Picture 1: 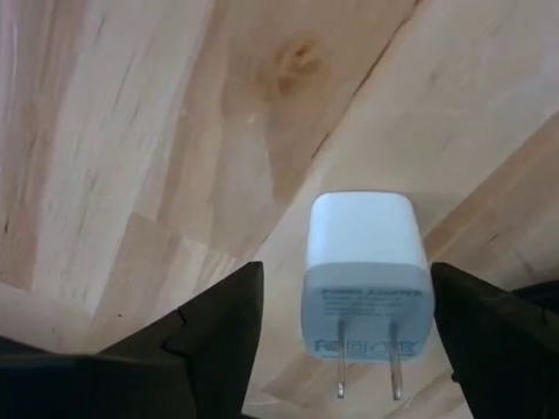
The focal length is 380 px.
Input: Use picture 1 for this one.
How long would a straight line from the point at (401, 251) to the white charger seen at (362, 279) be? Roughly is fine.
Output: About 14mm
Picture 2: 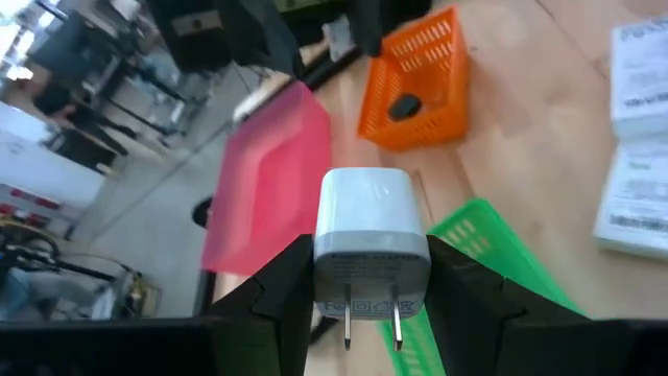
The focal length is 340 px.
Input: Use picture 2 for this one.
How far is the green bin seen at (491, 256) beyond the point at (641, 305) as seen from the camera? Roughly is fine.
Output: About 67mm
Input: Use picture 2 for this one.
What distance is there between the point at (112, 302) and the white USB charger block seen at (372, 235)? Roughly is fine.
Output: About 3252mm
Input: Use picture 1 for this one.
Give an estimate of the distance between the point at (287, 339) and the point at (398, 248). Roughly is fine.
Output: About 91mm
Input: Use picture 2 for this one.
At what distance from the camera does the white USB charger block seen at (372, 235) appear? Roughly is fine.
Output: About 89mm
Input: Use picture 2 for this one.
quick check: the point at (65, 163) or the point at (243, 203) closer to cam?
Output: The point at (243, 203)
